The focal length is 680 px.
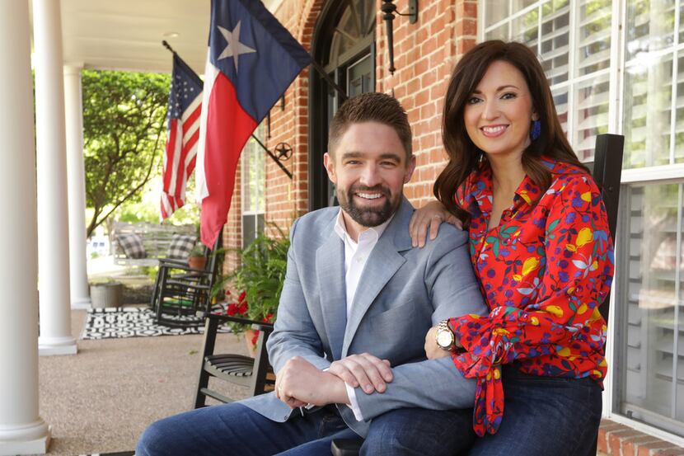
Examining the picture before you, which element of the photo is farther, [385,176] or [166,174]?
[166,174]

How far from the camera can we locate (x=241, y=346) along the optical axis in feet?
21.0

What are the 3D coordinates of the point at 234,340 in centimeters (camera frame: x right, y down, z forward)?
(-106, 111, 670)

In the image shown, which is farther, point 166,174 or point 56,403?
point 166,174

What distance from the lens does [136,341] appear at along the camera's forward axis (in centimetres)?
663

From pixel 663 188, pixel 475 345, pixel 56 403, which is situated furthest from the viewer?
pixel 56 403

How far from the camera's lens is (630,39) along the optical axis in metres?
2.45

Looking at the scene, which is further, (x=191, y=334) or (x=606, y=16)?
(x=191, y=334)

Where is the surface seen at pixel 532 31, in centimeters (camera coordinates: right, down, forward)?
(86, -89, 308)

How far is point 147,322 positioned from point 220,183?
4.38m

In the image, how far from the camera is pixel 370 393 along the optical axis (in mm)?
1620

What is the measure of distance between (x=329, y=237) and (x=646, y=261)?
1.14m

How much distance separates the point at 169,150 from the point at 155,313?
2.74 m

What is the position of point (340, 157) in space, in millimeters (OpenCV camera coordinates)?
(-3, -196, 1911)

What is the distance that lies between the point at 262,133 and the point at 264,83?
422 centimetres

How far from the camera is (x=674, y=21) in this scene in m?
2.22

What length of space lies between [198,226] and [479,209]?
1209 centimetres

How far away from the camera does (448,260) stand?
179 cm

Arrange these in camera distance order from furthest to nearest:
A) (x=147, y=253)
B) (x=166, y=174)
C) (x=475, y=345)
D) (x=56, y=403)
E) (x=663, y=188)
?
(x=147, y=253) → (x=166, y=174) → (x=56, y=403) → (x=663, y=188) → (x=475, y=345)

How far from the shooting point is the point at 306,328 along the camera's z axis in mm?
2016

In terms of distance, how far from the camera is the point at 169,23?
8.10m

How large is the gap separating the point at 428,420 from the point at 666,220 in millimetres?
1221

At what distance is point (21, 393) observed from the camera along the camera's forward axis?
337 centimetres
